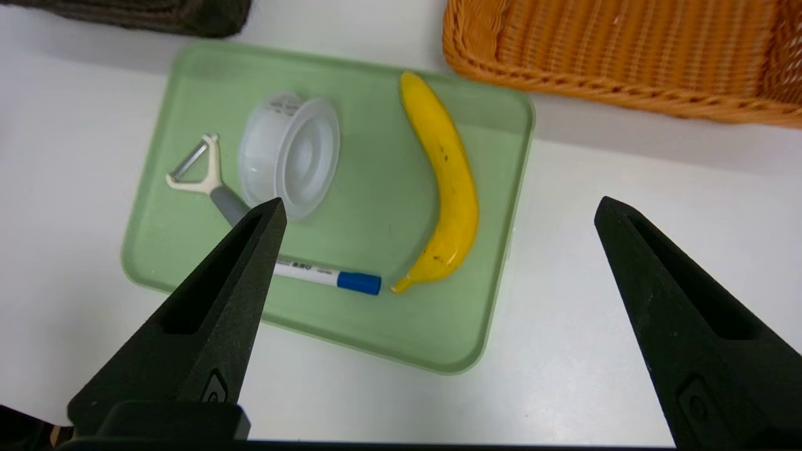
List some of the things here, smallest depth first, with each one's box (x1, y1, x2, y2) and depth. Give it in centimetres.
clear plastic container: [239, 92, 340, 220]; 32.0 cm
orange wicker basket: [443, 0, 802, 128]; 34.3 cm
yellow banana: [391, 72, 478, 293]; 34.4 cm
blue and white marker: [274, 257, 382, 296]; 37.3 cm
green tray: [122, 41, 533, 373]; 39.1 cm
vegetable peeler: [166, 133, 251, 226]; 39.9 cm

